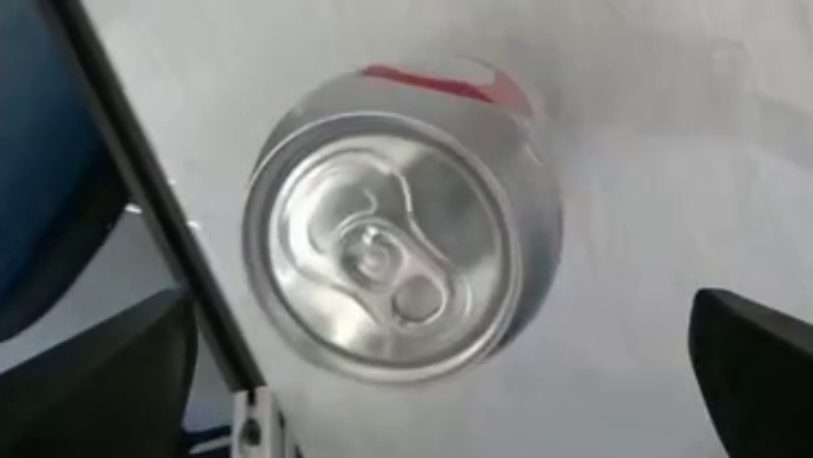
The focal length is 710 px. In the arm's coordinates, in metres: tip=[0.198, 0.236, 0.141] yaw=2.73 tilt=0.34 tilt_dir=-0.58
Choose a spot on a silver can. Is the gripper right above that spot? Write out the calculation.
Silver can: pixel (402, 206)
Spot straight below the gripper: (483, 272)
Offset right in the picture: about -0.016 m
Offset up in the picture: about 0.011 m
Picture right, in the arm's axes = (cos(yaw), sin(yaw)) = (cos(2.73), sin(2.73)) = (-0.916, 0.400)
Picture up, in the arm's axes = (-sin(yaw), cos(yaw)) = (-0.400, -0.916)
Move = offset right * picture right + offset up * picture up = -0.016 * (-0.916, 0.400) + 0.011 * (-0.400, -0.916) = (0.010, -0.016) m
Target = tip + move = (0.198, 0.236) + (0.010, -0.016) = (0.208, 0.220) m
Distance to move = sqrt(0.010^2 + (-0.016)^2) = 0.019 m
Lined up (within 0.02 m)? 0.019 < 0.02, so yes
